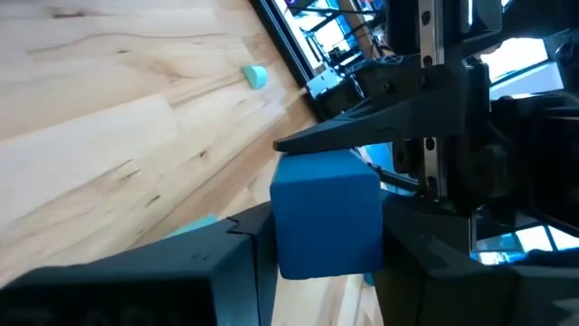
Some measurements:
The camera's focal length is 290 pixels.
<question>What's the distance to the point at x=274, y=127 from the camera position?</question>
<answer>about 44.2cm</answer>
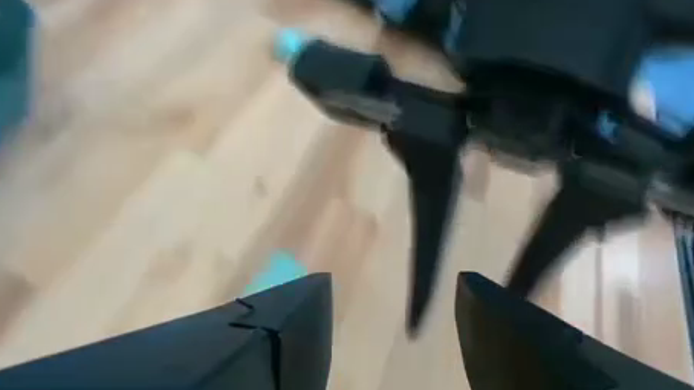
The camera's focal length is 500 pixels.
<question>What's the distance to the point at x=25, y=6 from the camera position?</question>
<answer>about 33.2cm</answer>
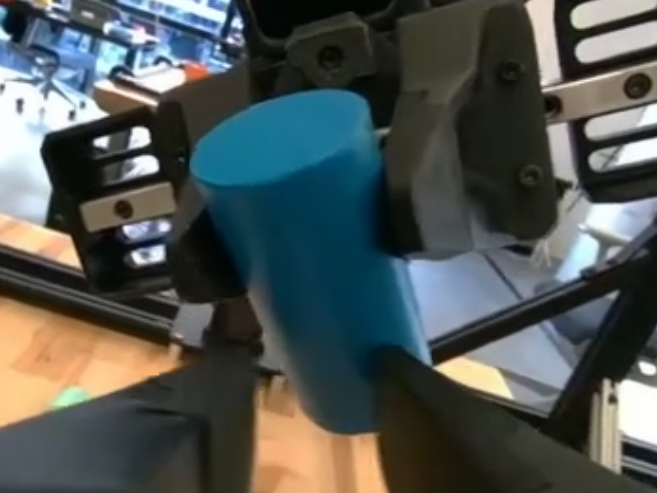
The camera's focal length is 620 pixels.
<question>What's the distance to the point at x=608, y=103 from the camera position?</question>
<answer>about 16.2cm</answer>
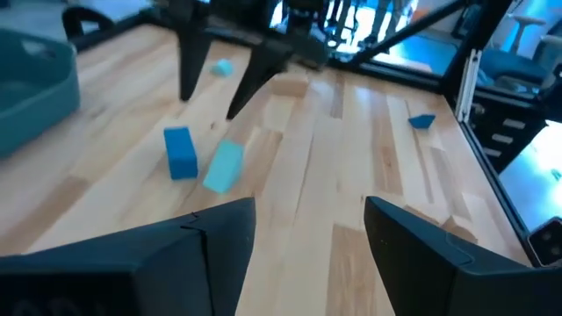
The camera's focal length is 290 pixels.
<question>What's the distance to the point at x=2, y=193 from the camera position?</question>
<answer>about 27.8cm</answer>
